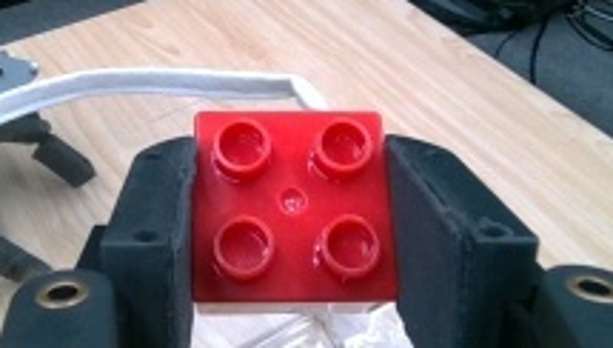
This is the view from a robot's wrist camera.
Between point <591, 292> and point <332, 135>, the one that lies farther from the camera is point <332, 135>.
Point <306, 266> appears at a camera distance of 3.9 in.
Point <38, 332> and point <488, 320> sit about 2.0 in from each other.
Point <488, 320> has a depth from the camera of 3.1 in.
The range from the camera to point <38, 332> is 2.3 in.
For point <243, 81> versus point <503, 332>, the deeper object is point <243, 81>.
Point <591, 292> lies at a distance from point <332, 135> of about 2.0 in.
